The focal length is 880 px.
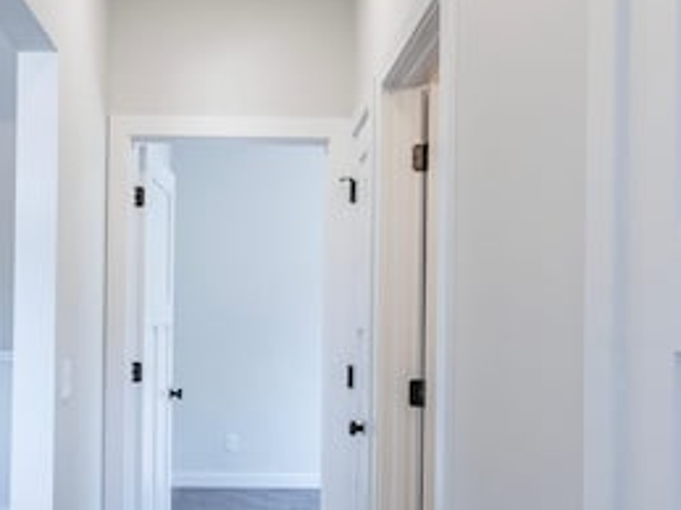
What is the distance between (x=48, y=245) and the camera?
246 centimetres

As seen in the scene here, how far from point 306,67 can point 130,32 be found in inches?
27.8

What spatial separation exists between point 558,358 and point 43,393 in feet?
5.46

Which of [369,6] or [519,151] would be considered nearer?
[519,151]

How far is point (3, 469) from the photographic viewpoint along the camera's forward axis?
4.97 m

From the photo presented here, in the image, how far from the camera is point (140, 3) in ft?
11.4

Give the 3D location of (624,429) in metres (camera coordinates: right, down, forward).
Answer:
(0.31, 0.19, 0.99)

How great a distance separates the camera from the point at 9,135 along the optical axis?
5.16 metres

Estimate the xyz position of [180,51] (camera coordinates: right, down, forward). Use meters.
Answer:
(-0.64, -0.80, 3.47)

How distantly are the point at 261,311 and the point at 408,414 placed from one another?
3.80m

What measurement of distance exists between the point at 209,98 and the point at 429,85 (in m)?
1.01

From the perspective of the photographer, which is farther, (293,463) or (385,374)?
(293,463)

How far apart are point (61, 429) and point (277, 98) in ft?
5.23

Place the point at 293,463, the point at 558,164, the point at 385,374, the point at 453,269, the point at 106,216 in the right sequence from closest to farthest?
1. the point at 558,164
2. the point at 453,269
3. the point at 385,374
4. the point at 106,216
5. the point at 293,463

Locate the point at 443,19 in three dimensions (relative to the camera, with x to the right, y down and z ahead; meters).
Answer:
(0.21, -0.49, 1.93)

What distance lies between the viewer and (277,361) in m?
6.46

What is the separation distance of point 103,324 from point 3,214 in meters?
2.24

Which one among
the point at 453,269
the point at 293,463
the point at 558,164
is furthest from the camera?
the point at 293,463

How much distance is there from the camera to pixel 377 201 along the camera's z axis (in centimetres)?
282

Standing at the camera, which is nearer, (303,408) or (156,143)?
(156,143)

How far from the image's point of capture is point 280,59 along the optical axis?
11.5 ft

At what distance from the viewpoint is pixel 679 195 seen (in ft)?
2.95

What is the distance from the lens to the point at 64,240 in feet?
8.54
